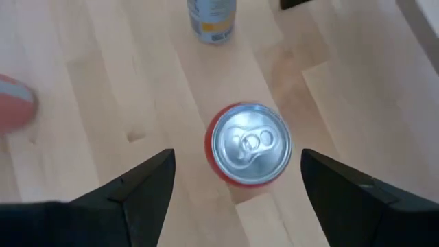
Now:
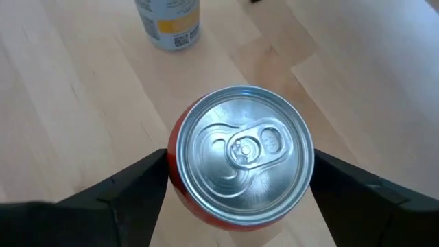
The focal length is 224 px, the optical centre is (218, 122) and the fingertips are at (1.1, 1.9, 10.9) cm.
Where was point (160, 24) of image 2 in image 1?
[203, 25]
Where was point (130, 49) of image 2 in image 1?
[177, 38]
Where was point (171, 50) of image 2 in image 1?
[209, 42]
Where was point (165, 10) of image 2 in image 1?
[208, 18]
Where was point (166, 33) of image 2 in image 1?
[206, 31]
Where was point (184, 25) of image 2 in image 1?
[221, 27]
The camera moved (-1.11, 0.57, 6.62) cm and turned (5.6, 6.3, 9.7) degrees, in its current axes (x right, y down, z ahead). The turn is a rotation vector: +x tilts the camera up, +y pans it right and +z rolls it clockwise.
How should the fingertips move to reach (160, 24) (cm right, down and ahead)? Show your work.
In image 1: (203, 25)
Lens distortion: small
With the camera's turn undone = (203, 25) rotated by (-5.6, -6.3, -9.7) degrees = (165, 54)
Disparity in y = 54 - 24 = 30 px
Pixels from centre = 54 - 122 = -68 px
Depth = (focal length * move down - pixels from centre * move ahead) / disparity = (224 * 0.57 - (-68) * 6.62) / 30 = (127.68 - (-450.16)) / 30 = 577.84 / 30 = 19.3 cm
Right of the camera = (x - centre x) * depth / focal length = (160 - 218) * 19.3 / 224 = -5.0 cm
Down from the camera = (y - centre y) * depth / focal length = (24 - 122) * 19.3 / 224 = -8.4 cm
Offset = (right, down, depth) - fingertips = (-5.0, -8.4, 19.3) - (1.1, 1.9, 10.9) = (-6.1, -10.3, 8.4) cm
Is that point where the fingertips would close? no
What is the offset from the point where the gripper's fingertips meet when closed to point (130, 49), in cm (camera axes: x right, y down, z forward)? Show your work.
In image 1: (177, 38)
Lens distortion: small
With the camera's turn undone = (177, 38) rotated by (-5.6, -6.3, -9.7) degrees = (141, 70)
Disparity in y = 70 - 49 = 21 px
Pixels from centre = 70 - 122 = -52 px
Depth = (focal length * move down - pixels from centre * move ahead) / disparity = (224 * 0.57 - (-52) * 6.62) / 21 = (127.68 - (-344.24)) / 21 = 471.92 / 21 = 22.5 cm
Right of the camera = (x - centre x) * depth / focal length = (130 - 218) * 22.5 / 224 = -8.8 cm
Down from the camera = (y - centre y) * depth / focal length = (49 - 122) * 22.5 / 224 = -7.3 cm
Offset = (right, down, depth) - fingertips = (-8.8, -7.3, 22.5) - (1.1, 1.9, 10.9) = (-9.9, -9.2, 11.6) cm
Is that point where the fingertips would close? no
